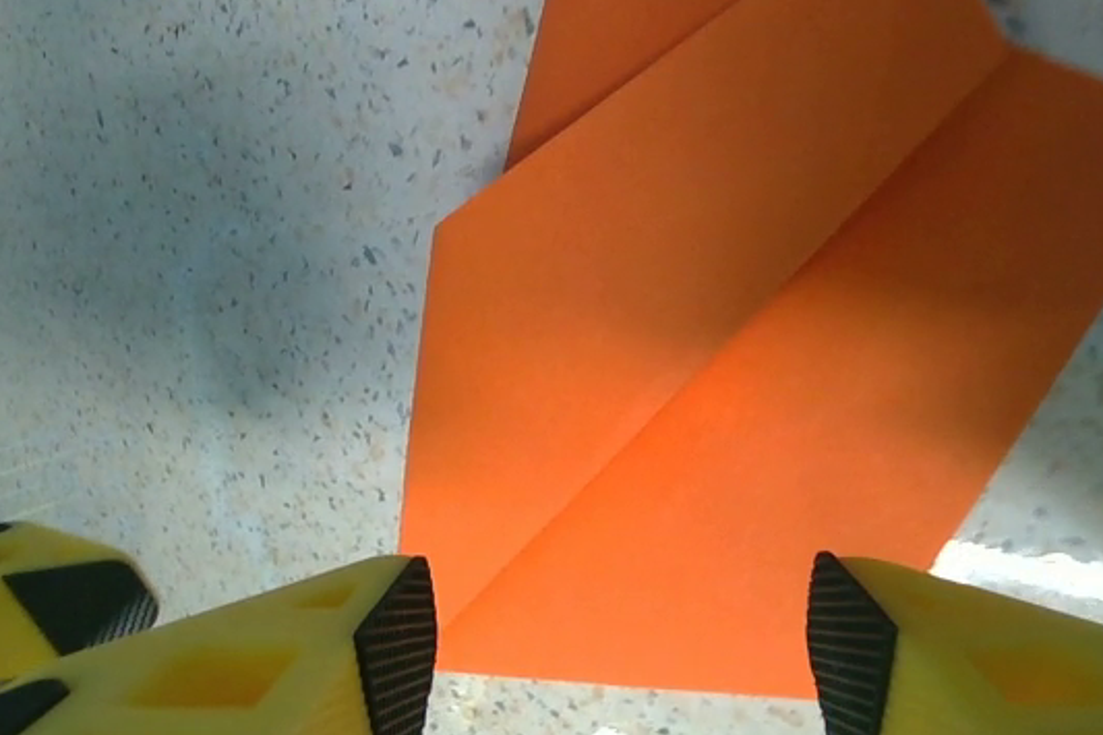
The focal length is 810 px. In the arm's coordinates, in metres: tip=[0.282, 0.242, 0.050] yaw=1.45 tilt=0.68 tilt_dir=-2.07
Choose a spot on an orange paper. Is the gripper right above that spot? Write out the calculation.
Orange paper: at (661, 417)
Where the gripper would land: (789, 467)
Gap right in the image: about -0.024 m
Gap up in the image: about 0.004 m
Image right, in the arm's axes = (cos(yaw), sin(yaw)) = (cos(1.45), sin(1.45)) = (0.121, 0.993)
Image up, in the arm's axes = (-sin(yaw), cos(yaw)) = (-0.993, 0.121)
Move = gap right * image right + gap up * image up = -0.024 * (0.121, 0.993) + 0.004 * (-0.993, 0.121) = (-0.007, -0.023) m
New position = tip + move = (0.282, 0.242) + (-0.007, -0.023) = (0.275, 0.219) m
Distance to move = sqrt((-0.007)^2 + (-0.023)^2) = 0.024 m
Lined up (within 0.02 m)? 0.024 >= 0.02, so no
